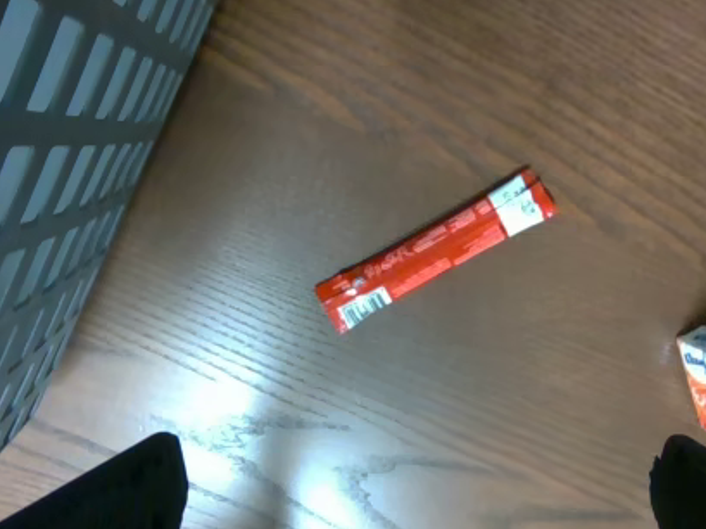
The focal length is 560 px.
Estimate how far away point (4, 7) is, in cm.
11.6
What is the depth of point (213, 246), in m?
0.345
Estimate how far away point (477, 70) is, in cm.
34.3
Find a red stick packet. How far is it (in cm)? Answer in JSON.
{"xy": [516, 206], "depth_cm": 35.3}
